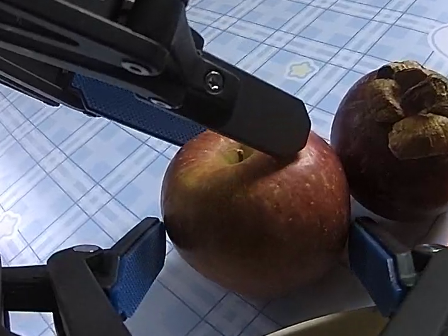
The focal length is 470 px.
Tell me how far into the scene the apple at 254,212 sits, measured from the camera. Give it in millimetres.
118mm

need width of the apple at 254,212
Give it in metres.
0.053m

